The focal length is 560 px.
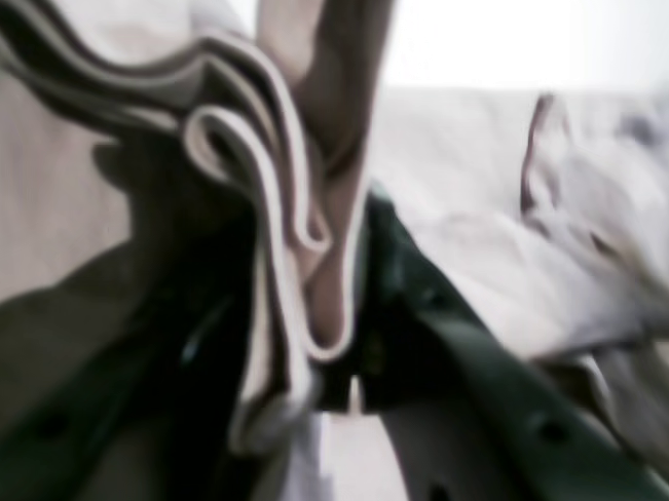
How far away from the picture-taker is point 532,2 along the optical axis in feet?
0.848

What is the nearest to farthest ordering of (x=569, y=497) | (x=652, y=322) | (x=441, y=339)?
(x=569, y=497) → (x=441, y=339) → (x=652, y=322)

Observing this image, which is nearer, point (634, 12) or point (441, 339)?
point (441, 339)

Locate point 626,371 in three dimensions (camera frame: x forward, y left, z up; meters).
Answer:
(0.219, -0.113, -0.047)

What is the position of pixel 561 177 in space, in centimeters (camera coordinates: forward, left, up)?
(23.1, -9.2, 3.0)

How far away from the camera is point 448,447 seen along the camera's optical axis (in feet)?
0.241

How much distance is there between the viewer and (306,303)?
0.098m

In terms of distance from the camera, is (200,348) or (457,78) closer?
(200,348)

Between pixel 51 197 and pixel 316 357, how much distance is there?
0.344 feet

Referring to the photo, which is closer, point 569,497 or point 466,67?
point 569,497

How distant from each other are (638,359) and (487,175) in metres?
0.093

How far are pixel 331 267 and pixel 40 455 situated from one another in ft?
0.176

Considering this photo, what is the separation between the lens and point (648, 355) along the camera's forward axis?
0.727 feet

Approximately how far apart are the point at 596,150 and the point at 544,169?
0.031m

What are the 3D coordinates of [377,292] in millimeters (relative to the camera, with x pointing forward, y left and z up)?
(91, -7, -7)

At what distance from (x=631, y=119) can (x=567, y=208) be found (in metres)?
0.066

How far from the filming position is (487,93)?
9.27 inches

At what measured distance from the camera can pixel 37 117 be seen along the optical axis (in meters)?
0.162

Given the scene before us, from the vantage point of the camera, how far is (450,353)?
0.243 ft

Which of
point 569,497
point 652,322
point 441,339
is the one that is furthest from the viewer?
point 652,322

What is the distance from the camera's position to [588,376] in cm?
21.8

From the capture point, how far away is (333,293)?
96mm
